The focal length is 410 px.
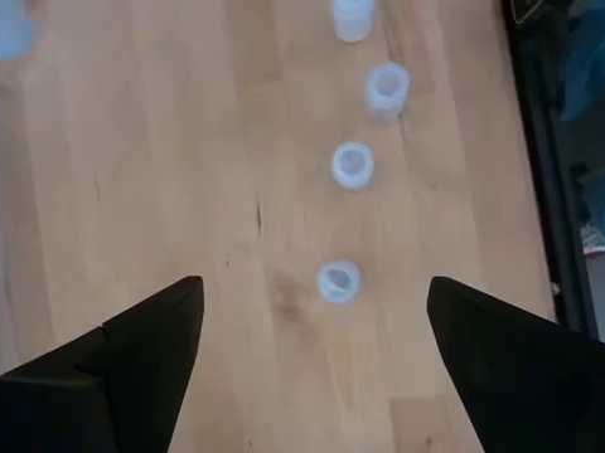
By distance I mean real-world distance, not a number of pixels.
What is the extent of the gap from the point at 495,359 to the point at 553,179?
323mm

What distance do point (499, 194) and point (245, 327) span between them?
0.833ft

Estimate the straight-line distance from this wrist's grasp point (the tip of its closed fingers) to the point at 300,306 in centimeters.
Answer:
27.0

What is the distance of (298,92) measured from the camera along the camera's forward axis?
37.8 centimetres

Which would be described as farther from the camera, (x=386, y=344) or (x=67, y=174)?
(x=67, y=174)

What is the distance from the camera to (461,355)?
9.2 centimetres

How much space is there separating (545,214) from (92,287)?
1.404 ft

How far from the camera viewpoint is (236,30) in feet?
1.271

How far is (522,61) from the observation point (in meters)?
0.351

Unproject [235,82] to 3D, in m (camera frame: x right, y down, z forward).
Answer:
(-0.065, -0.138, 0.387)

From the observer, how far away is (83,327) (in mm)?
404

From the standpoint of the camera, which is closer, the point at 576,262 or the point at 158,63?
the point at 576,262

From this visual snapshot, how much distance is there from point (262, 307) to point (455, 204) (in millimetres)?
194

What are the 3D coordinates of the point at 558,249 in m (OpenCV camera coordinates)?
(0.211, 0.019, 0.348)

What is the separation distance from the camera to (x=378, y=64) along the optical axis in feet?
1.211

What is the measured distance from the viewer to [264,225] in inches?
14.96

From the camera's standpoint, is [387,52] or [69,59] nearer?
[387,52]

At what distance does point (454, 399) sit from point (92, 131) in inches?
16.88

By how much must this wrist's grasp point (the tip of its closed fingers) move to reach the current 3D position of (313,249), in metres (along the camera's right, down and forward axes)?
(0.006, 0.001, 0.264)

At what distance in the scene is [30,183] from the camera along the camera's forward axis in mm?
415

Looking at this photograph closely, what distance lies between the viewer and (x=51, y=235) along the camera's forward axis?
0.410 meters

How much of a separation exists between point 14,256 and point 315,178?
0.332 meters

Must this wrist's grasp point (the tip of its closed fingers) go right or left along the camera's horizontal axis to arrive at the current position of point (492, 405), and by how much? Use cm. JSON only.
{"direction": "right", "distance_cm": 3.4}

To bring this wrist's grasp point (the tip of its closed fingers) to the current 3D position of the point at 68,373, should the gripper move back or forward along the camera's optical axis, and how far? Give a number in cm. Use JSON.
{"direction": "back", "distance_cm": 5.2}

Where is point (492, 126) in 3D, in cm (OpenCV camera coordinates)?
(16.1, -8.5, 35.7)
